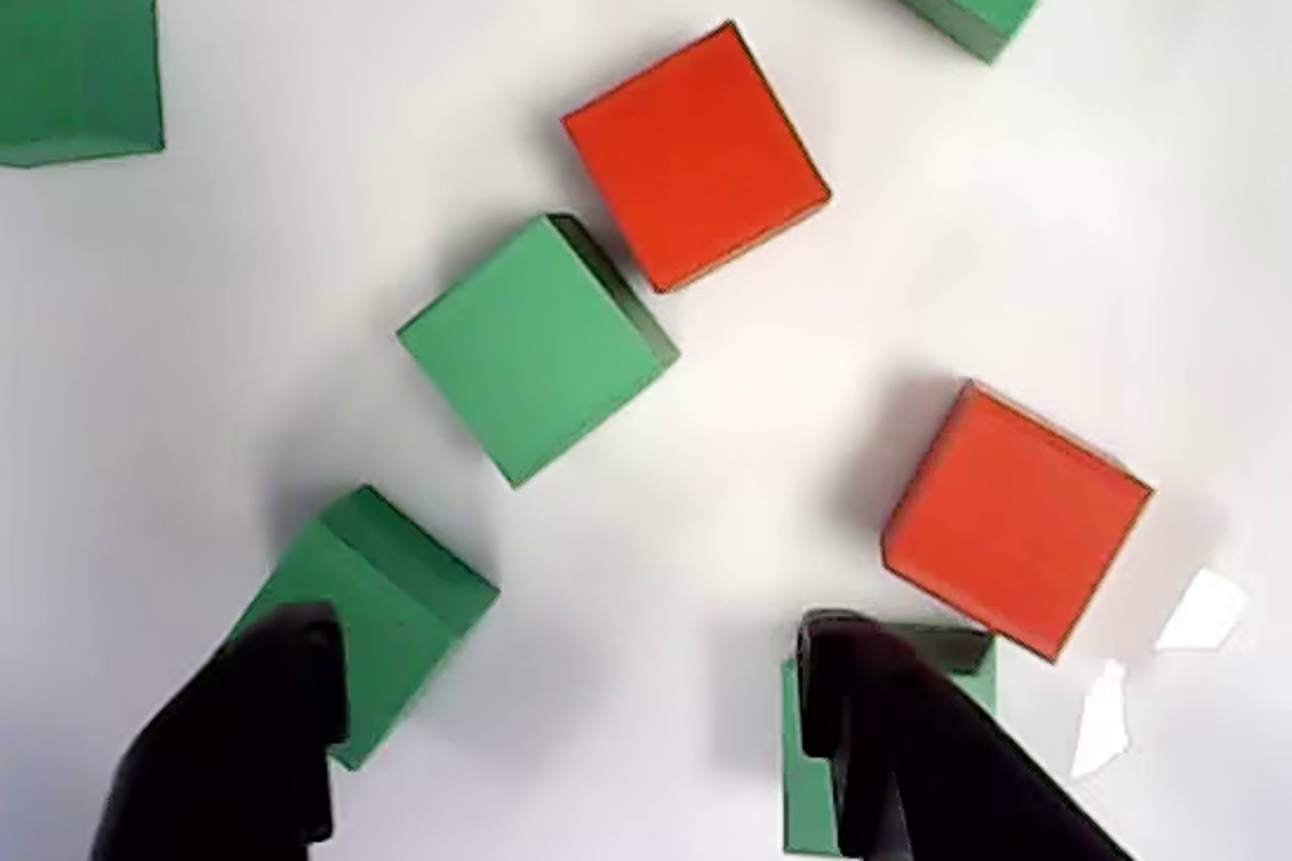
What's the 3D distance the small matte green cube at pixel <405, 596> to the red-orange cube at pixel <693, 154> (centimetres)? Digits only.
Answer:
6.2
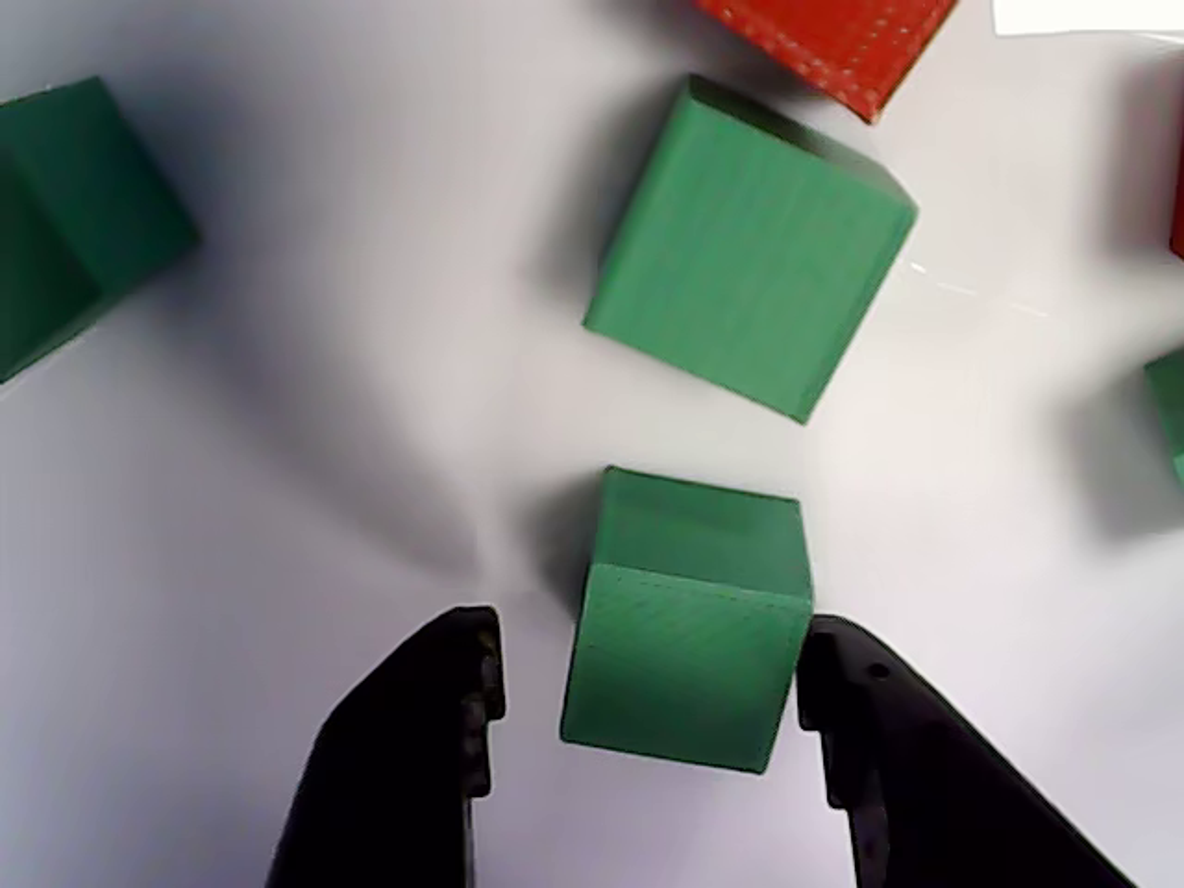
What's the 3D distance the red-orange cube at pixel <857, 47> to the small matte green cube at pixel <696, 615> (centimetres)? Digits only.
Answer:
5.3
